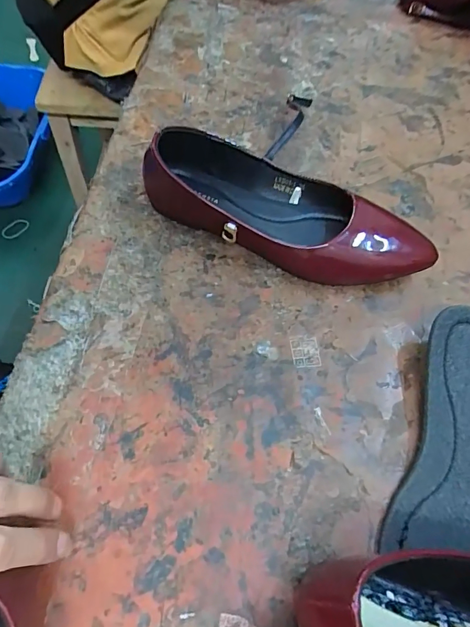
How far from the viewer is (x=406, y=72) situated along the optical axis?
0.475 meters

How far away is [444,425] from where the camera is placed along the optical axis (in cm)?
27.5

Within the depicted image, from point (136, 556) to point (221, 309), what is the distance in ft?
0.570

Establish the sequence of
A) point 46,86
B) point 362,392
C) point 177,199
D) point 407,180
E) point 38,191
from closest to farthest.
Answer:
point 362,392 < point 177,199 < point 407,180 < point 46,86 < point 38,191

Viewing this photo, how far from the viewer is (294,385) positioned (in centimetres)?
29.8

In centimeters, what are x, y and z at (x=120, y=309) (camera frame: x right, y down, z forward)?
(-8.8, -0.3, 31.8)

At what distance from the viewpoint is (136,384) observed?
0.293 meters

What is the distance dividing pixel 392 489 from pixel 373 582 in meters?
0.056

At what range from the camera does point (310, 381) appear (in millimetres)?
300

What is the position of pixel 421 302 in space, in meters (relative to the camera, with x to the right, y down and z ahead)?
(0.150, -0.009, 0.333)

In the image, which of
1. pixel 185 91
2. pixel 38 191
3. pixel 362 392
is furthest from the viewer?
pixel 38 191

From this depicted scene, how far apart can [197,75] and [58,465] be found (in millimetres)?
412

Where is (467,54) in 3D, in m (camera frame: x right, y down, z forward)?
(0.279, -0.311, 0.498)

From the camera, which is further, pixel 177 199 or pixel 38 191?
pixel 38 191

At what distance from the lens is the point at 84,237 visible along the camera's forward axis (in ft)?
1.136

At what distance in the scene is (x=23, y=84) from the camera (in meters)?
1.330

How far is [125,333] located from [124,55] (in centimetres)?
54.1

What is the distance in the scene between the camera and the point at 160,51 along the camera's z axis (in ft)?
1.549

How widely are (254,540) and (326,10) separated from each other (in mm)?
603

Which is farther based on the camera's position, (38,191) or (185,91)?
(38,191)

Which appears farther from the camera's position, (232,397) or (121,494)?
(232,397)

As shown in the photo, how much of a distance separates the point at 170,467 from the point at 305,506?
8.9 centimetres

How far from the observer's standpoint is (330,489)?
0.875 feet
